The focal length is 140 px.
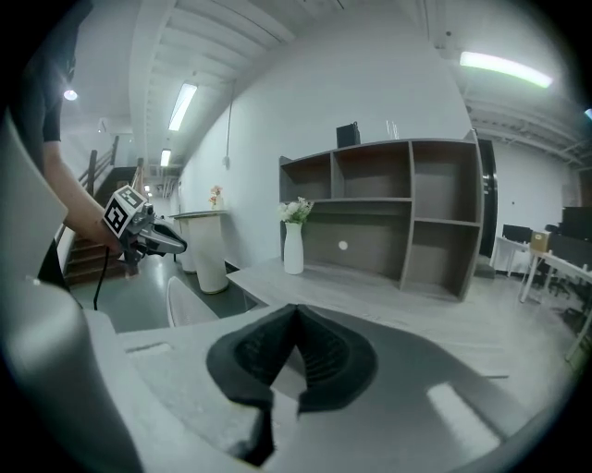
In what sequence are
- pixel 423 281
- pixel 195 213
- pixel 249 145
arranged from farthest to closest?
pixel 249 145
pixel 195 213
pixel 423 281

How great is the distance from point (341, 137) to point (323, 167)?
0.576ft

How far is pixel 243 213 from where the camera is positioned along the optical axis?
111.0 centimetres

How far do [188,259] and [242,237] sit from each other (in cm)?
76.7

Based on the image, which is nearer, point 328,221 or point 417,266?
point 417,266

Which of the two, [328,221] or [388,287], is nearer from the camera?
[388,287]

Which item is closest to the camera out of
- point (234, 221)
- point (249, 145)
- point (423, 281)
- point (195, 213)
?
point (423, 281)

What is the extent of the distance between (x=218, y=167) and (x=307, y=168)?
4.010ft

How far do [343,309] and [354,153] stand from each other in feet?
1.898

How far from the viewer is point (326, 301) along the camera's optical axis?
0.397 metres

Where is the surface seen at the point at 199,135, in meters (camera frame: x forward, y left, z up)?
(1.788, 1.743, 1.782)

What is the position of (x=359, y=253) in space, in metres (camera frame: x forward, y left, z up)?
(0.612, -0.282, -0.079)

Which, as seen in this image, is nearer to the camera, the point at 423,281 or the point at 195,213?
the point at 423,281

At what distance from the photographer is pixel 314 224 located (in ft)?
2.420

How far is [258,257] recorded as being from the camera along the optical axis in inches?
41.28

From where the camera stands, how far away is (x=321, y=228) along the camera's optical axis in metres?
0.719

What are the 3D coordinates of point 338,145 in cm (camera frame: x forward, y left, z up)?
(52.3, -16.9, 39.5)

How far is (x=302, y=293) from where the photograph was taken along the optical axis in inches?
17.46

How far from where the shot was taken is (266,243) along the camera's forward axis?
3.185ft

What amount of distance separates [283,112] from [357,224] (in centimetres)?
90.2

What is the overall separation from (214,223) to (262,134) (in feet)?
2.572

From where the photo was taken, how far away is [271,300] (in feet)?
1.311

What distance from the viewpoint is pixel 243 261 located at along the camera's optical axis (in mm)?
1193
